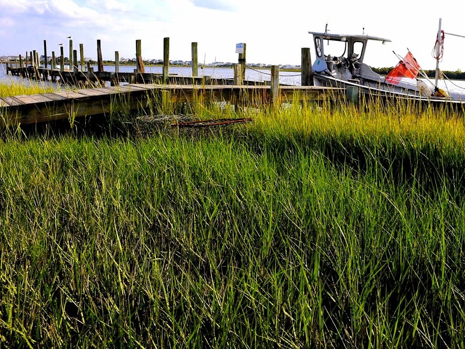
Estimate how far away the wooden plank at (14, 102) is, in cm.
494.5
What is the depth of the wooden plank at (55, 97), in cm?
530.9
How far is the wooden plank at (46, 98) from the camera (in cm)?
522.7
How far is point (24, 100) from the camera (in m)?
5.14
